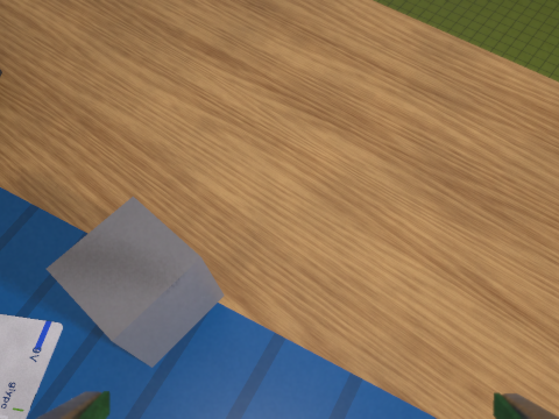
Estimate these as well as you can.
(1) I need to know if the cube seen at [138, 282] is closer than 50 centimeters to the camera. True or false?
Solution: true
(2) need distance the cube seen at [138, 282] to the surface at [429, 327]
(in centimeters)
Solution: 15.5 centimeters or so.
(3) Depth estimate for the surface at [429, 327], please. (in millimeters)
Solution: Estimated at 269 millimeters.
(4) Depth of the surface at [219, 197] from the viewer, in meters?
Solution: That's 0.327 meters.
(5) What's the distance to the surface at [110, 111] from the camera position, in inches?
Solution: The camera is 14.8 inches from the surface at [110, 111].
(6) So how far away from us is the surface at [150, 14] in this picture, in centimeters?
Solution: The camera is 42.6 centimeters from the surface at [150, 14].
